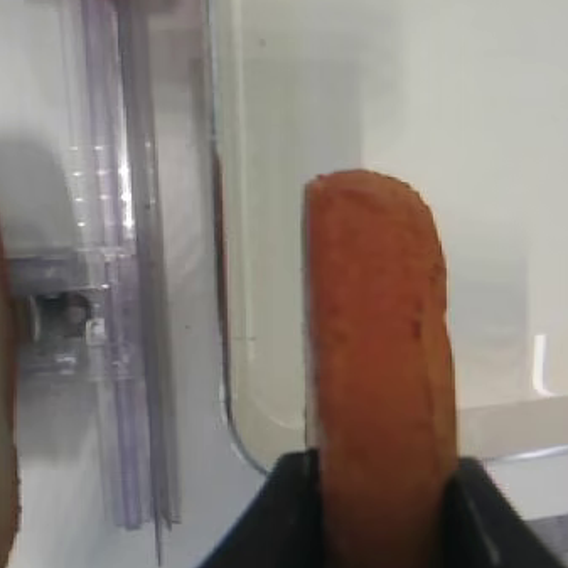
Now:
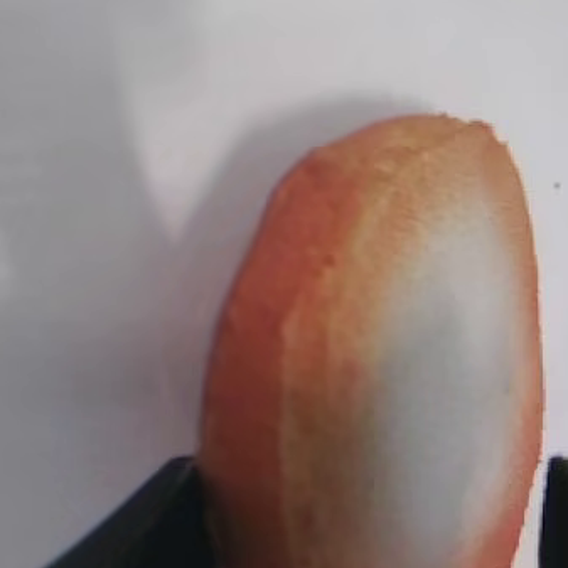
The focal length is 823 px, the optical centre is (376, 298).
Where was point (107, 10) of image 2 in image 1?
out of view
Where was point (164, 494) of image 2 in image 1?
on the gripper
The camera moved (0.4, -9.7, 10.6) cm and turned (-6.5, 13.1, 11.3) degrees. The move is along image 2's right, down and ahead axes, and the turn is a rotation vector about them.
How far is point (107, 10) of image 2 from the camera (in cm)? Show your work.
In image 1: out of view, so can't triangulate
Estimated depth ≈ 12.6 cm
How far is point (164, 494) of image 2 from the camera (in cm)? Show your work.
In image 1: it moves with the camera, so can't triangulate
Estimated depth ≈ 10.1 cm
